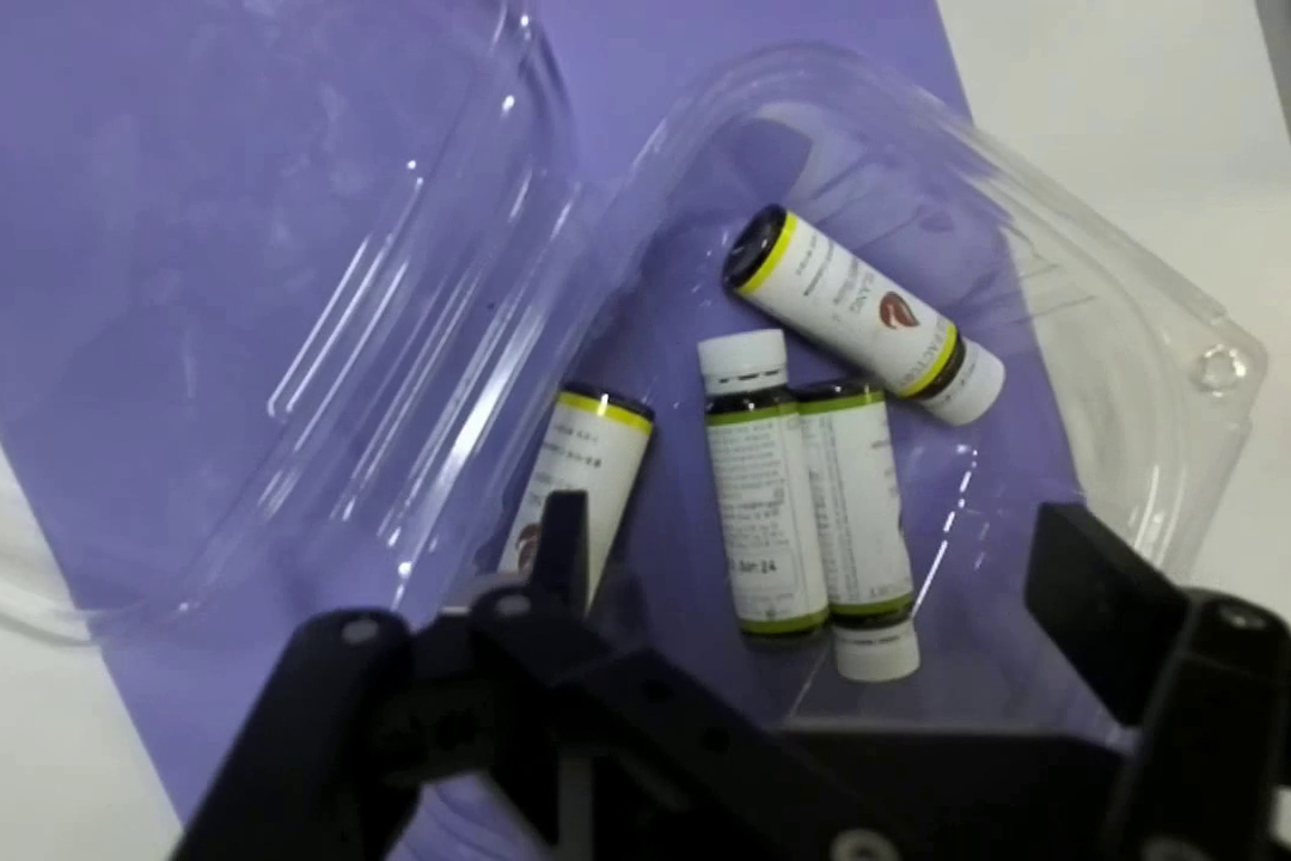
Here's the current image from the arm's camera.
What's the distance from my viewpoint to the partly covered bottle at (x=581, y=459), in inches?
It's roughly 8.0 inches from the lens.

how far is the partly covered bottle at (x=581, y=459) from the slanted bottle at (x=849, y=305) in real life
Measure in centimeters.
Straight line: 7.7 centimeters.

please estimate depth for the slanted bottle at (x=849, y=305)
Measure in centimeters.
It's roughly 21.7 centimeters from the lens.

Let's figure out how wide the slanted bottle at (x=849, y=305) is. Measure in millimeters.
Best guess: 23 millimeters.

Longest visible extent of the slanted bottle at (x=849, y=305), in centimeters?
It's about 8.2 centimeters long.

